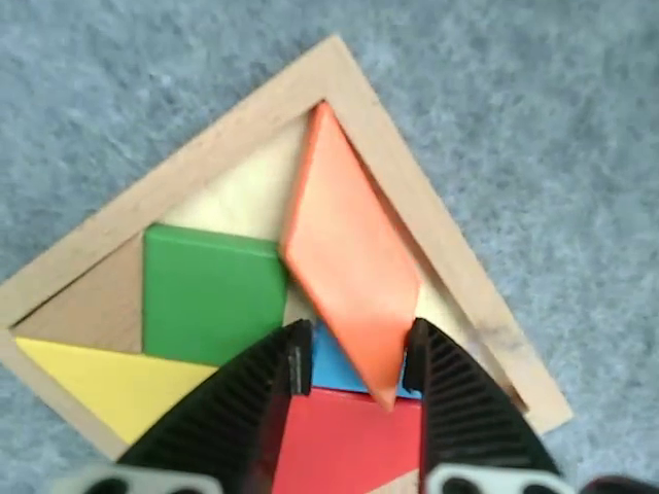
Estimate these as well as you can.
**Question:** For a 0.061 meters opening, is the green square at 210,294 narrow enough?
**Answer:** Yep.

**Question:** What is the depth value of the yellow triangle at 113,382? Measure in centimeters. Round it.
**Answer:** 13 centimeters.

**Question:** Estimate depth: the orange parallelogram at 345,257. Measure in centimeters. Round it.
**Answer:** 11 centimeters.

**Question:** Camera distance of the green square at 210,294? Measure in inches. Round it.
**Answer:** 5 inches.

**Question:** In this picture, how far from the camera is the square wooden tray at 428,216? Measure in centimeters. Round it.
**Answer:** 11 centimeters.

